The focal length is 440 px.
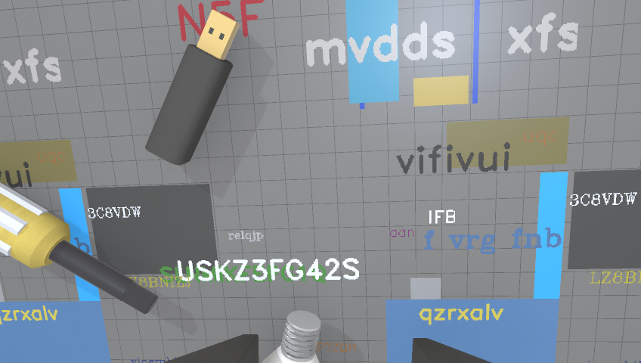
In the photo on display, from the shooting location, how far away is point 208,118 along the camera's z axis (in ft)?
0.464

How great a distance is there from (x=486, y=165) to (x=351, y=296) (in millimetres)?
64

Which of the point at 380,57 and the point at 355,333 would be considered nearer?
the point at 380,57

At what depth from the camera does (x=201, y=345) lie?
0.165 m

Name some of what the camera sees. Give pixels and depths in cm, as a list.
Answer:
- plug (193, 92): 13.1 cm
- screwdriver (51, 244): 14.5 cm

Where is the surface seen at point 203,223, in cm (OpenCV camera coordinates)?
(-4.1, 1.5, 15.4)

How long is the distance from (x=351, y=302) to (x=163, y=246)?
7.1 centimetres

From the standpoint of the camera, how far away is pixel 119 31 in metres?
0.142

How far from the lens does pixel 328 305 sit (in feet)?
0.513

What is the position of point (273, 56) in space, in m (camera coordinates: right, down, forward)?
(-0.015, -0.040, 0.139)

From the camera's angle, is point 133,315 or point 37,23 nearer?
point 37,23

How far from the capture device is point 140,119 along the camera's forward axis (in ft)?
0.485

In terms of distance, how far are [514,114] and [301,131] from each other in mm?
67

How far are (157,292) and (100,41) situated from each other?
90 mm

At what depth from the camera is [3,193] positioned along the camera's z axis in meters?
0.147

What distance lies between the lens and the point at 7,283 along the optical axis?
0.167 m

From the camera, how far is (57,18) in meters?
0.143
